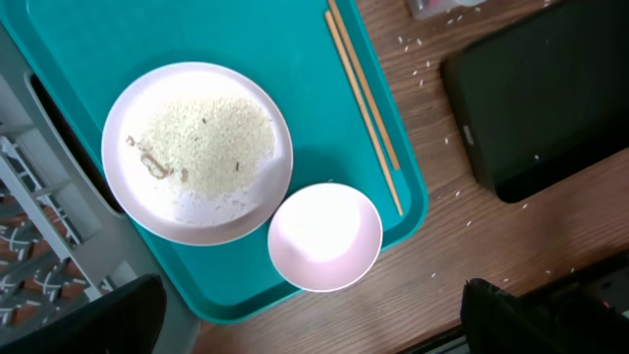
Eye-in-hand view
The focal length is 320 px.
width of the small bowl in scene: 11.8 cm
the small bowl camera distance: 36.6 cm
